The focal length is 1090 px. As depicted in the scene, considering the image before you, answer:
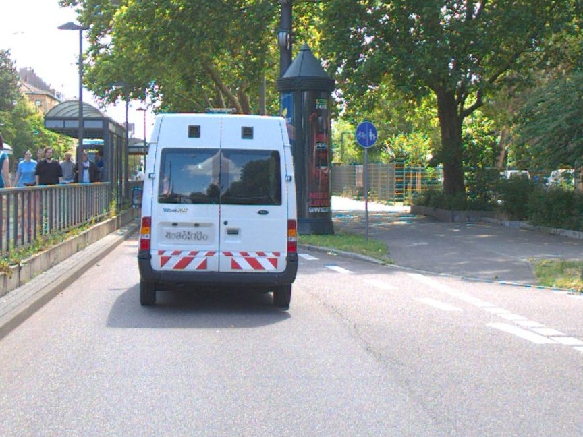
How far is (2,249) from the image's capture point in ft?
44.7

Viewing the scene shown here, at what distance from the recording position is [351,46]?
3424 cm

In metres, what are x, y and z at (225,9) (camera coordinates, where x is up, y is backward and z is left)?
(7.12, -38.74, 2.39)

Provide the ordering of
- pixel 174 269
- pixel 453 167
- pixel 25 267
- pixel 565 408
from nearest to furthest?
1. pixel 565 408
2. pixel 174 269
3. pixel 25 267
4. pixel 453 167

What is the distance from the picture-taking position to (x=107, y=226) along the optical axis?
28.1 meters

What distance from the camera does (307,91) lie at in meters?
30.9

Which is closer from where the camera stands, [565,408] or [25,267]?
[565,408]

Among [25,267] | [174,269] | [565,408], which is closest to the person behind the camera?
[565,408]

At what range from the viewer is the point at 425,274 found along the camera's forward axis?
65.9 feet

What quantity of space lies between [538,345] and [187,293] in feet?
14.8

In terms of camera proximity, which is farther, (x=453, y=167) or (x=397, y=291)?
(x=453, y=167)

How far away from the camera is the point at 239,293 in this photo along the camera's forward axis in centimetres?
1328

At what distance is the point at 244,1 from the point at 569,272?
27.0m

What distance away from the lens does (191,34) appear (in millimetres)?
39825

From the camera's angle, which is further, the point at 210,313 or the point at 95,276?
the point at 95,276

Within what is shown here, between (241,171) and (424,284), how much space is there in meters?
4.26

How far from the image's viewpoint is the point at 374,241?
28.5 m

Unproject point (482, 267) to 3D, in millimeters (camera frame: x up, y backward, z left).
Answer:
(-863, -20560, -3578)

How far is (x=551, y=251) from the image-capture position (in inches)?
935

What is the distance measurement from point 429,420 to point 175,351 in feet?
11.0

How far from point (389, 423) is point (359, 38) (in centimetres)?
2766

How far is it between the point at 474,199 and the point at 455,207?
2.25ft

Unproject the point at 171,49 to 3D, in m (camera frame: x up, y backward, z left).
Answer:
(6.11, -40.99, 4.58)
